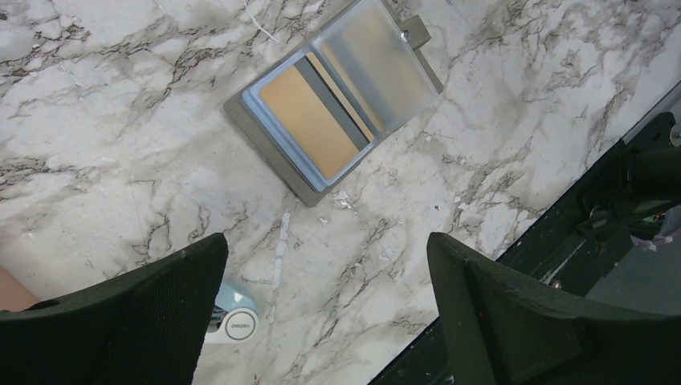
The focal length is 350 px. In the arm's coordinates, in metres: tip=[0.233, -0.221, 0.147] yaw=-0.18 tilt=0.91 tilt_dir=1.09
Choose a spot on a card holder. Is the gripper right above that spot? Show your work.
Card holder: at (339, 94)
Where the gripper would land: (270, 216)
Gap right in the picture ≈ 0.052 m
Gap up in the picture ≈ 0.097 m
Picture right, in the arm's axes = (cos(yaw), sin(yaw)) = (cos(-0.18), sin(-0.18)) = (0.984, -0.179)
Picture up, in the arm's axes = (-sin(yaw), cos(yaw)) = (0.179, 0.984)
Move = gap right × picture right + gap up × picture up = 0.052 × (0.984, -0.179) + 0.097 × (0.179, 0.984) = (0.069, 0.086) m
New position = tip + move = (0.233, -0.221) + (0.069, 0.086) = (0.302, -0.135) m
Length of the move = √(0.069² + 0.086²) = 0.110 m
Lined up (within 0.02 m)? 0.110 ≥ 0.02, so no
